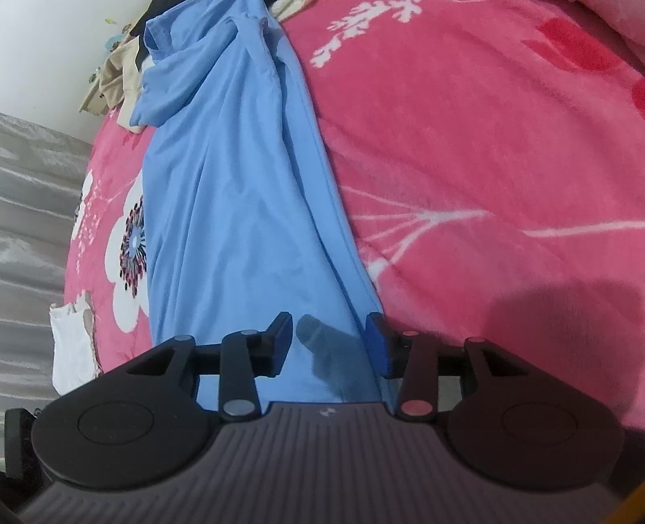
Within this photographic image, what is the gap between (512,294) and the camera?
11.1 cm

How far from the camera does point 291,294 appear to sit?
0.167m

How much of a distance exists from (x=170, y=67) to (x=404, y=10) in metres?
0.271

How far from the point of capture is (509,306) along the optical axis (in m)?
0.111

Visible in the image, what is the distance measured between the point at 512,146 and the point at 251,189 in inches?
6.39

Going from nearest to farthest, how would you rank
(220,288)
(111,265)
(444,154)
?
(444,154), (220,288), (111,265)

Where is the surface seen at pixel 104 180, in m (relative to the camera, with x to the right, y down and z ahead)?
(-0.434, -0.147, 0.451)

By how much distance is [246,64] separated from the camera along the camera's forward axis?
0.755 feet

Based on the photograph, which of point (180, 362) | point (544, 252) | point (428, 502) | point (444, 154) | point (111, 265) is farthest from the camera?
point (111, 265)

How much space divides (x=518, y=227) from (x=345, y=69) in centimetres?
15.4

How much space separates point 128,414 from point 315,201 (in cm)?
14.3

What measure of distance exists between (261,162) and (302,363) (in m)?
0.134

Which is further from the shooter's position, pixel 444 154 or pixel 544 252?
pixel 444 154

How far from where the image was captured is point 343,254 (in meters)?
0.153

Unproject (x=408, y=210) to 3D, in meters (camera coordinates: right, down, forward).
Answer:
(0.039, -0.022, 0.141)

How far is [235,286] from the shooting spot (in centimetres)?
19.0

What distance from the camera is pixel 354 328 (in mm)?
135

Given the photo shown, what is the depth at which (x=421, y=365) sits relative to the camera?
0.072 metres

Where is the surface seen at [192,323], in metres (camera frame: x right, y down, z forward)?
(-0.099, 0.049, 0.201)

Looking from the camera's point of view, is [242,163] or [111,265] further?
[111,265]

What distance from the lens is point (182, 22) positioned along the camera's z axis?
254mm

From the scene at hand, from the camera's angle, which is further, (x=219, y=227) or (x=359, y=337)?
(x=219, y=227)

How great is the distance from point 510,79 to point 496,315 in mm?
124
